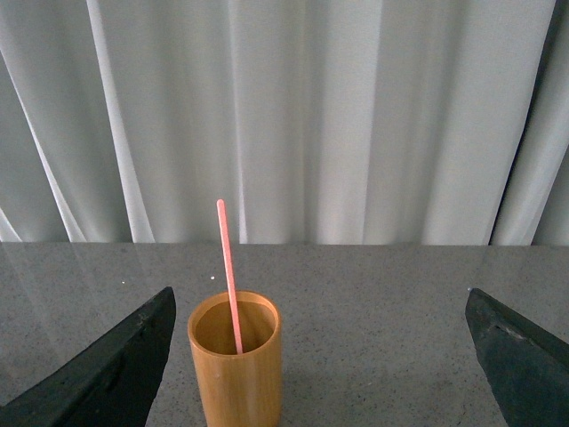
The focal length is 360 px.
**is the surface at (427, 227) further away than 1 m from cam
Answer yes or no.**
no

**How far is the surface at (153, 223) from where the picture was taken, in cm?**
Roughly 63.3 cm.

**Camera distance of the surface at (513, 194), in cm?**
60.1 cm or so.

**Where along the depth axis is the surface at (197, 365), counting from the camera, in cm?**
29.7 cm, roughly.

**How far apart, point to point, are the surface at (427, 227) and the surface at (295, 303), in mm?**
The distance is about 294 mm.

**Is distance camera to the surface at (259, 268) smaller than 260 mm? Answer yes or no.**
no

